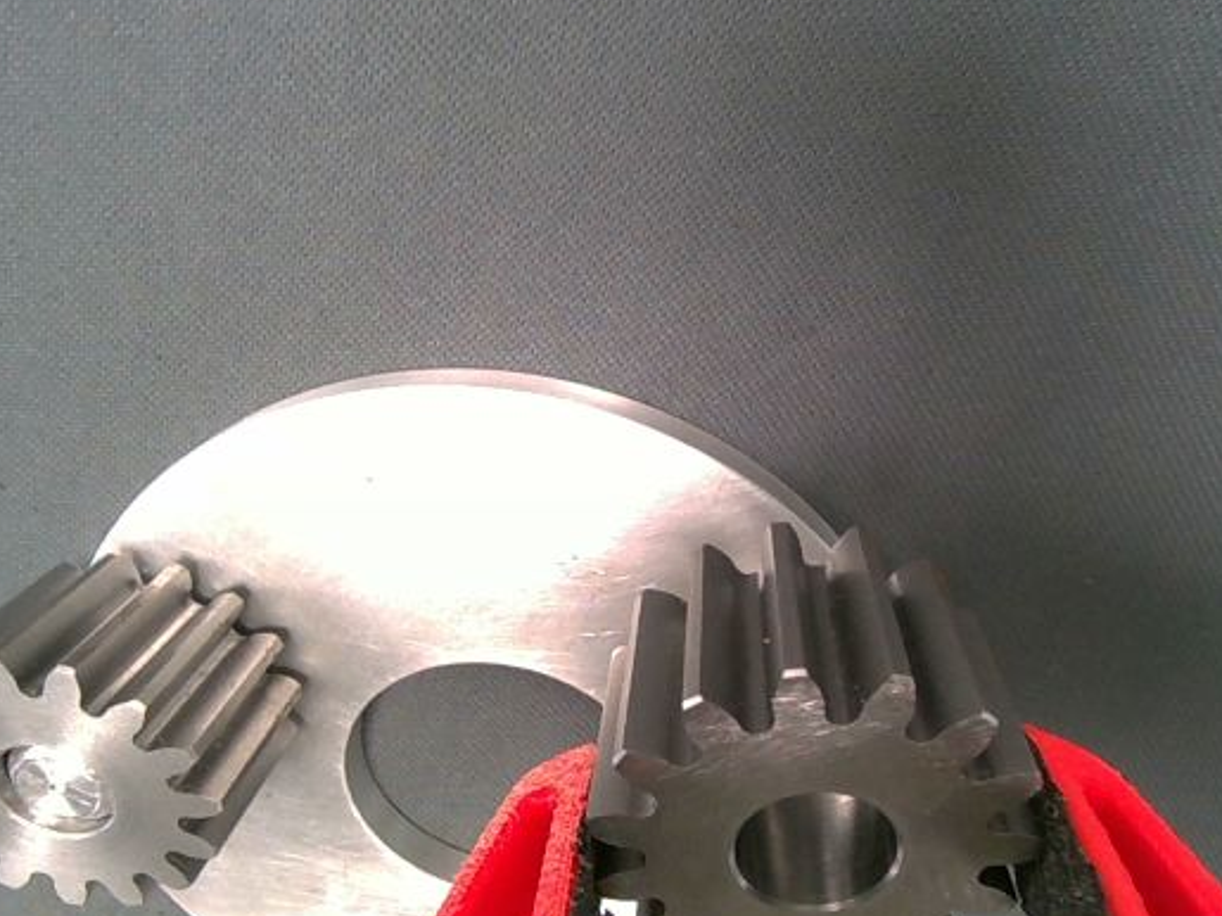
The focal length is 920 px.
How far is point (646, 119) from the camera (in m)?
0.11
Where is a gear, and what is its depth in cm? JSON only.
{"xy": [129, 722], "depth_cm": 10.9}
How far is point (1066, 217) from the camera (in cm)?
11.4
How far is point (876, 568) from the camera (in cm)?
8.9
